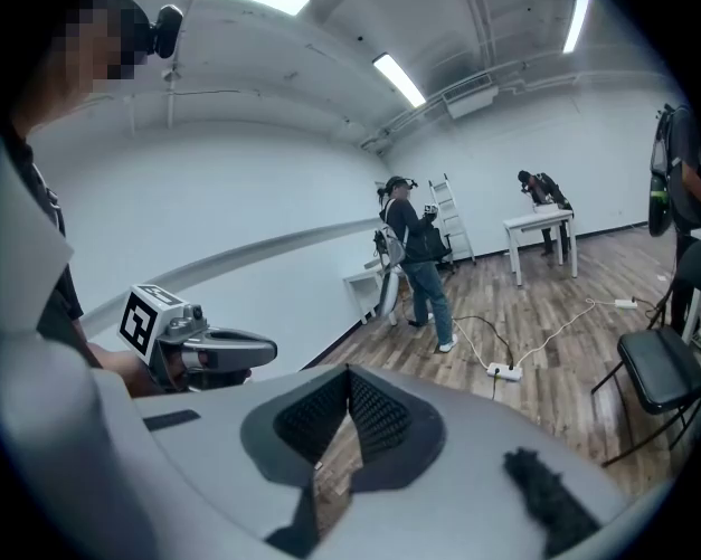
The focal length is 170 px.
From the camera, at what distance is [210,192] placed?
122.7 centimetres

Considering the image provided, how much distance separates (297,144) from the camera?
2.01 metres

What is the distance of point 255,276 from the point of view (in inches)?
61.57

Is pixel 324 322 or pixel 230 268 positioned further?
pixel 324 322

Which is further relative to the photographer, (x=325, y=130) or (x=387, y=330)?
(x=325, y=130)

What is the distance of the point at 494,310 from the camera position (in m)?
1.50

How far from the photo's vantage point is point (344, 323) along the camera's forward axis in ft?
7.50

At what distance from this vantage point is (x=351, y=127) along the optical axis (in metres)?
2.45

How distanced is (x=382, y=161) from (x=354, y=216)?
243.2 cm

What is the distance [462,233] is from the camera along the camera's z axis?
10.441 feet

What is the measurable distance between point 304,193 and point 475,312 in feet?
8.20

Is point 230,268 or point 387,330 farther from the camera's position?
point 387,330

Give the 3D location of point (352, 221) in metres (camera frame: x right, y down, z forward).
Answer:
(0.034, -0.897, 2.528)

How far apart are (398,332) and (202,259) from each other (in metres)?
2.12

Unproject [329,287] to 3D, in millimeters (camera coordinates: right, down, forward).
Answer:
(-277, 103, 2189)

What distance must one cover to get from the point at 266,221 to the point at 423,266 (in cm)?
157.4

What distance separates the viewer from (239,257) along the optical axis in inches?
58.20

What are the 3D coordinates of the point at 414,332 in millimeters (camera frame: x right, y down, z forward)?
(720, 594, 1795)

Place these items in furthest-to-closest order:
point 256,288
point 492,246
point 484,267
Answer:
point 492,246, point 484,267, point 256,288

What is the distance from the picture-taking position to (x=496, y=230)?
279.7 cm

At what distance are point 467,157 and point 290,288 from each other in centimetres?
420.5

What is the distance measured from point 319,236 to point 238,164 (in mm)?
1284

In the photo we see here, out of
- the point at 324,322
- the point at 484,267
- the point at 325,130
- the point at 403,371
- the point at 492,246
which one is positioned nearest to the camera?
the point at 403,371
